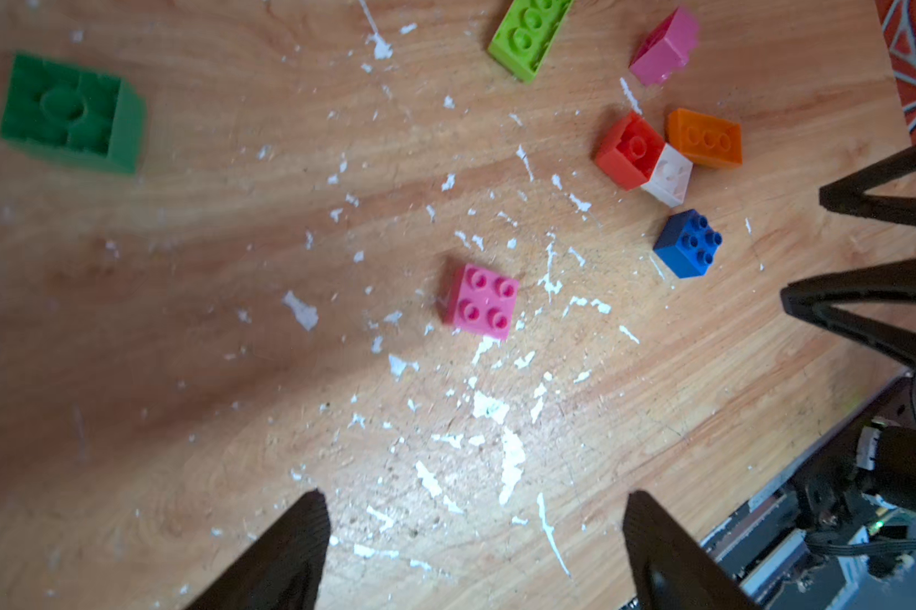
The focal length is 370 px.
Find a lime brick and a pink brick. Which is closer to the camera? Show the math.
Lime brick: pixel (532, 26), depth ≈ 23.1 cm
Pink brick: pixel (482, 300), depth ≈ 19.4 cm
Depths: 19.4 < 23.1
Answer: pink brick
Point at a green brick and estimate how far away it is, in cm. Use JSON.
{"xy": [73, 112], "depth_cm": 14.3}
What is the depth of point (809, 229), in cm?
32.6
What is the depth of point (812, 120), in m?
0.338
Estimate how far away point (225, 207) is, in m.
0.173
